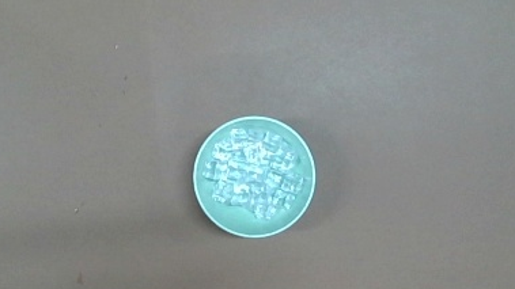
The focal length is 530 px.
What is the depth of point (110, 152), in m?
0.63
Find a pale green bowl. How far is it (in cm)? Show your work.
Pixel: (238, 221)
Edge pixels: (193, 176), (314, 176)
Apparent size = 314 - 193 = 121 px
True size ≈ 13.4 cm
Depth = focal length × true size / apparent size = 530 × 13.4 / 121 = 58.7 cm
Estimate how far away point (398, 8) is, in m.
0.60
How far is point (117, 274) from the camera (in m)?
0.65
